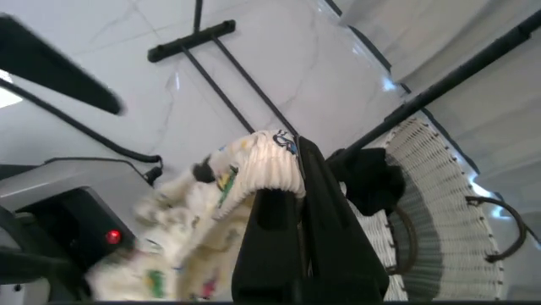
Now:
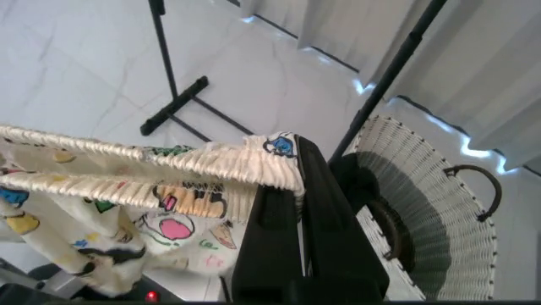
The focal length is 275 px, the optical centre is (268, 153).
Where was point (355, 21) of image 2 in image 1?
[410, 15]
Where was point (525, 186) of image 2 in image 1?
[513, 237]
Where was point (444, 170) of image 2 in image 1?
[466, 197]
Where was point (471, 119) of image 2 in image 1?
[489, 154]
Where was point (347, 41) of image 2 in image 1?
[392, 34]
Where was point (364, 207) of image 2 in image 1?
[381, 211]
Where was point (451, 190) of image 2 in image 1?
[466, 220]
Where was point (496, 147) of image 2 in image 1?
[499, 191]
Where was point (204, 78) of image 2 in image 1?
[233, 22]
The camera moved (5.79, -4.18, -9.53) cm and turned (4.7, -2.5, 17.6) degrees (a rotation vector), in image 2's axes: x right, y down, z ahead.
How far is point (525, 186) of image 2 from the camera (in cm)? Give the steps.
Same point in image 1: (513, 237)
Lens distortion: small
Without the rotation = (513, 237) rotated by (-4.7, 2.5, -17.6) degrees = (559, 180)
Parallax in x = 559 − 525 = 34 px
Pixels from centre = 559 − 268 = 291 px
Depth = (focal length × move right − pixels from centre × move ahead) ÷ parallax = (275 × 5.79 − 291 × (-9.53)) ÷ 34 = (1592.25 − (-2773.23)) ÷ 34 = 4365.48 ÷ 34 = 128.4 cm
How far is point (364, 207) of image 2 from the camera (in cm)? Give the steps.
Same point in image 1: (381, 211)
Lens distortion: small
Without the rotation = (381, 211) rotated by (-4.7, 2.5, -17.6) degrees = (413, 196)
Parallax in x = 413 − 364 = 49 px
Pixels from centre = 413 − 268 = 145 px
Depth = (focal length × move right − pixels from centre × move ahead) ÷ parallax = (275 × 5.79 − 145 × (-9.53)) ÷ 49 = (1592.25 − (-1381.85)) ÷ 49 = 2974.1 ÷ 49 = 60.7 cm
